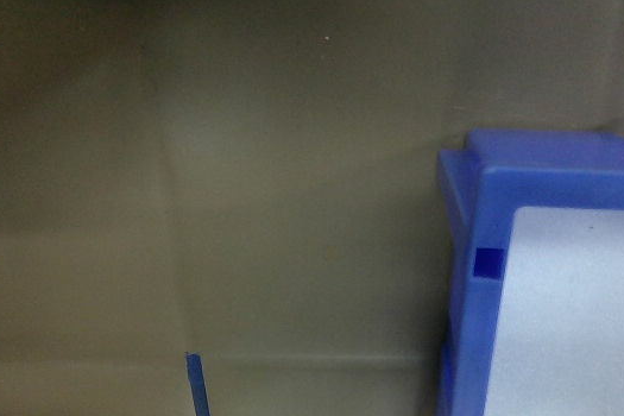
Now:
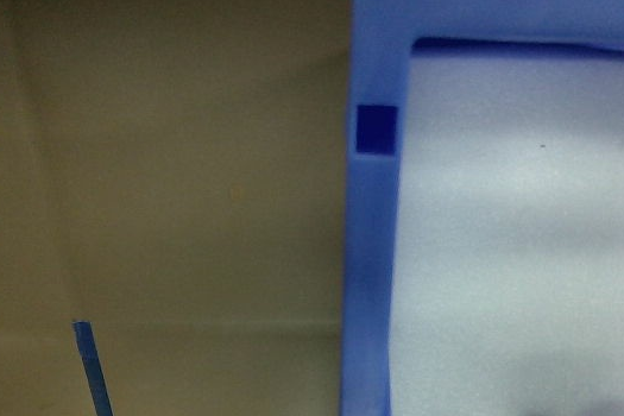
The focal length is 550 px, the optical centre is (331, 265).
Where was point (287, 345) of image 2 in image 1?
[366, 377]
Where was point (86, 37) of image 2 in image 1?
[215, 130]
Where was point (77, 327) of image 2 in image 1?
[189, 358]
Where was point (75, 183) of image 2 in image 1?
[197, 244]
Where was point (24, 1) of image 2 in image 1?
[166, 102]
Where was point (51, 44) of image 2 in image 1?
[186, 135]
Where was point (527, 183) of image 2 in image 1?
[577, 251]
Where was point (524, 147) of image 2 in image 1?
[576, 223]
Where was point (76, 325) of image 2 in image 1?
[188, 356]
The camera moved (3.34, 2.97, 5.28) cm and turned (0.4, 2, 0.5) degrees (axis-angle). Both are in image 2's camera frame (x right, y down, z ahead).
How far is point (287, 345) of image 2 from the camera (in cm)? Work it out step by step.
Same point in image 1: (366, 377)
Lens distortion: small
With the camera's turn undone = (366, 377) rotated by (-0.4, -2, -0.5) degrees = (348, 381)
Shift in x = 348 − 287 = 61 px
Pixels from centre = 348 − 331 = 17 px
Depth = (focal length × move right − pixels from centre × move ahead) / shift = (550 × 3.34 − 17 × 5.28) / 61 = (1837 − 89.76) / 61 = 1747.24 / 61 = 28.6 cm
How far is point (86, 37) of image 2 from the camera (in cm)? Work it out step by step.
Same point in image 1: (215, 130)
Lens distortion: small
With the camera's turn undone = (215, 130) rotated by (-0.4, -2, -0.5) degrees = (194, 134)
Shift in x = 194 − 86 = 108 px
Pixels from centre = 194 − 331 = -137 px
Depth = (focal length × move right − pixels from centre × move ahead) / shift = (550 × 3.34 − (-137) × 5.28) / 108 = (1837 − (-723.36)) / 108 = 2560.36 / 108 = 23.7 cm
